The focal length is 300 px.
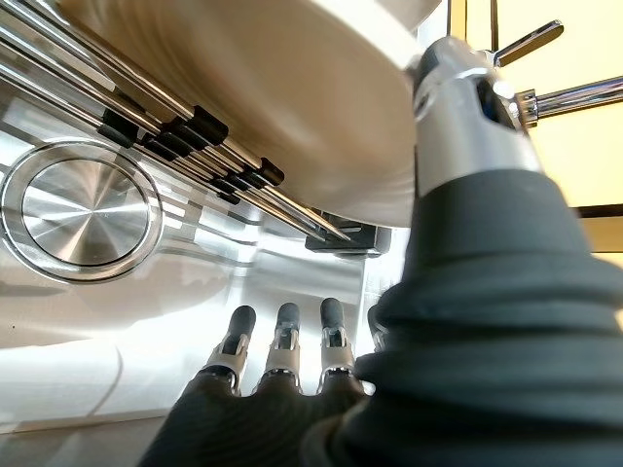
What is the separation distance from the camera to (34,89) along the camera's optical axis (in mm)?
146

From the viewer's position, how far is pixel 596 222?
0.315m

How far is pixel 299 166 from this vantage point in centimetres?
22.2

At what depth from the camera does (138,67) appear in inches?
5.25

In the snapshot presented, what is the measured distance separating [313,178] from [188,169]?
9.0 cm

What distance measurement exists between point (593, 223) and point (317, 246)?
0.291 m

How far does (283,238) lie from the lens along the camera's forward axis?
1.217 feet

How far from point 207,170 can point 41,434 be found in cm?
25.2

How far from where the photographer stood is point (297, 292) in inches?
13.16

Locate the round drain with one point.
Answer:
[82, 210]

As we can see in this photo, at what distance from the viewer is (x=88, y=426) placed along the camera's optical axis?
0.865ft

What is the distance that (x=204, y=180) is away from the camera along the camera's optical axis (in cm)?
21.1

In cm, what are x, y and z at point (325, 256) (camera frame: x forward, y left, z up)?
(32.9, -2.3, -2.1)

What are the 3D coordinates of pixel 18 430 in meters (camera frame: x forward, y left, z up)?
(0.231, 0.224, -0.151)
